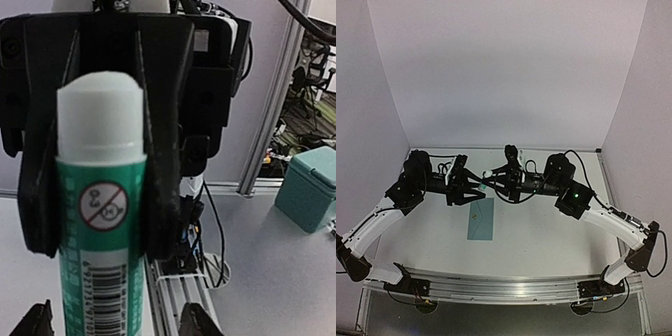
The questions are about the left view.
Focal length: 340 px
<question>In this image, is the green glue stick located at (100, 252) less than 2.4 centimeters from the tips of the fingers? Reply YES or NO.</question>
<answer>NO.</answer>
